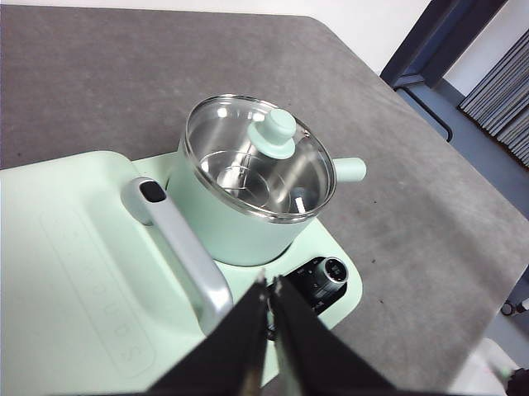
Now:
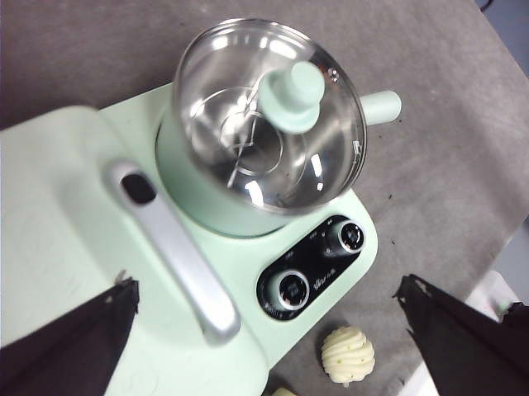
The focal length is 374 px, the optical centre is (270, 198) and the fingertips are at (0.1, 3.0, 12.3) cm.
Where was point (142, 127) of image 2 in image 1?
[155, 177]
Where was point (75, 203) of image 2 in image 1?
[99, 210]
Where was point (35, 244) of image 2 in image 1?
[62, 236]
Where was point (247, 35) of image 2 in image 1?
[238, 109]
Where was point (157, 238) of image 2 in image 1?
[163, 225]
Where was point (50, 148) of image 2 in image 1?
[84, 172]
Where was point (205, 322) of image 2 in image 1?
[202, 297]
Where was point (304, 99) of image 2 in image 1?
[281, 129]
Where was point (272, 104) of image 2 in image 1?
[259, 138]
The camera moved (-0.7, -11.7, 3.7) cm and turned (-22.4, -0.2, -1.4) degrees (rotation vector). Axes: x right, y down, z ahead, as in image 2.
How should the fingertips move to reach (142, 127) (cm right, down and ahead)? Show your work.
In image 1: (155, 177)
Lens distortion: small
Without the rotation = (155, 177) rotated by (22.4, 0.2, 1.4) degrees = (147, 16)
Shift in y = 16 - 127 = -111 px
Pixels from centre = 16 - 198 = -182 px
Depth = (focal length · move down - pixels from centre · move ahead) / shift = (374 · (-11.7) - (-182) · 3.7) / (-111) = (-4375.8 - (-673.4)) / (-111) = -3702.4 / (-111) = 33.4 cm
Right of the camera = (x - centre x) · depth / focal length = (142 - 270) · 33.4 / 374 = -11.4 cm
Down from the camera = (y - centre y) · depth / focal length = (127 - 198) · 33.4 / 374 = -6.3 cm
Offset = (right, down, depth) - fingertips = (-11.4, -6.3, 33.4) - (0.1, 3.0, 12.3) = (-11.5, -9.3, 21.1) cm
Would closing now pinch that exact spot? no
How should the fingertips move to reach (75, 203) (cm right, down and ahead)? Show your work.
In image 1: (99, 210)
Lens distortion: small
Without the rotation = (99, 210) rotated by (22.4, 0.2, 1.4) degrees = (90, 53)
Shift in y = 53 - 203 = -150 px
Pixels from centre = 53 - 198 = -145 px
Depth = (focal length · move down - pixels from centre · move ahead) / shift = (374 · (-11.7) - (-145) · 3.7) / (-150) = (-4375.8 - (-536.5)) / (-150) = -3839.3 / (-150) = 25.6 cm
Right of the camera ≈ -13.2 cm
Down from the camera ≈ 0.3 cm
Offset = (right, down, depth) - fingertips = (-13.2, 0.3, 25.6) - (0.1, 3.0, 12.3) = (-13.3, -2.7, 13.3) cm
Would closing now pinch that exact spot? no
